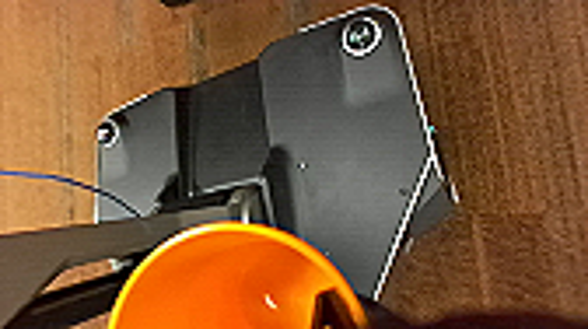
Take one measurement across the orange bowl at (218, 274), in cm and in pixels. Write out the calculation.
True size ≈ 8.8 cm
Edge pixels: (131, 274), (341, 274)
Size in the image = 341 − 131 = 210 px
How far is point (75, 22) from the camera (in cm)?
116.0
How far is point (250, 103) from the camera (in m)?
0.560
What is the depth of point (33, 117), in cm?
122.4
